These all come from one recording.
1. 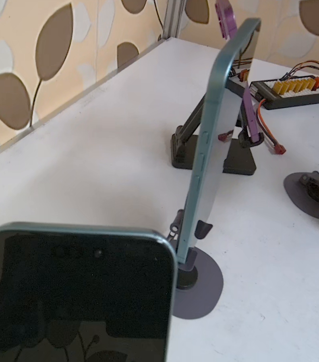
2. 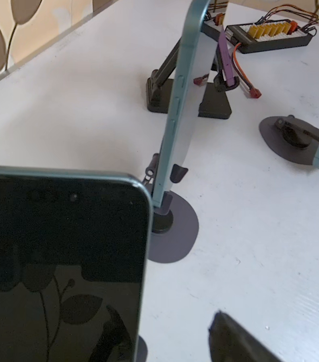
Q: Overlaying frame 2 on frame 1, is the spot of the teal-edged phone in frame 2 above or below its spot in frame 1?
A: Above.
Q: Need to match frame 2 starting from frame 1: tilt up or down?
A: Down.
